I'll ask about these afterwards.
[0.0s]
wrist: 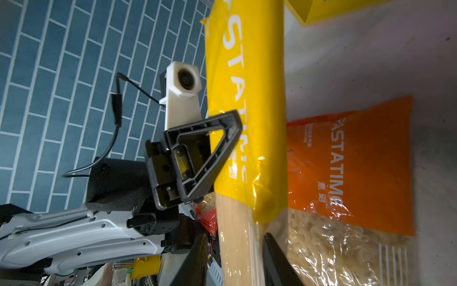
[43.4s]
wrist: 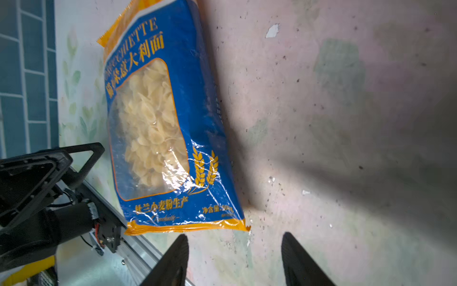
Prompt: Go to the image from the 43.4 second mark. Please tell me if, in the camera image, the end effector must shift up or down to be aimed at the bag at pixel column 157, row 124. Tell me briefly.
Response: Should be up.

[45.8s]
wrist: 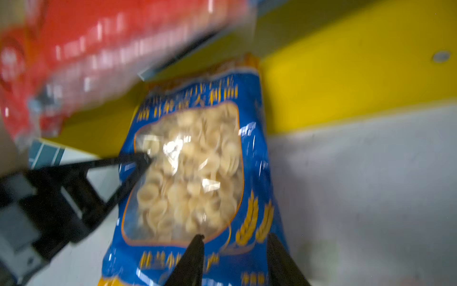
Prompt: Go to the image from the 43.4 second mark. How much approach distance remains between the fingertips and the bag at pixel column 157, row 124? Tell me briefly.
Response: 9.8 centimeters along the approach axis.

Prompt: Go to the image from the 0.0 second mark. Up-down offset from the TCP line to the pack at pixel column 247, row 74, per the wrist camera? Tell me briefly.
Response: Just 8.2 centimeters up.

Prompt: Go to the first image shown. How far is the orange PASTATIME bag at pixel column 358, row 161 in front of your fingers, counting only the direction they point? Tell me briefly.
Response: The orange PASTATIME bag at pixel column 358, row 161: 11.1 centimeters.

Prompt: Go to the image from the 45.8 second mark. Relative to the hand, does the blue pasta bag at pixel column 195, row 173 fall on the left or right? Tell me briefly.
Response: From what I can see, left.

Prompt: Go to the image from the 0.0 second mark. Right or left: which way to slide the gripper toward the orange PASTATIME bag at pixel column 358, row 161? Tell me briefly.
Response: Should be right.

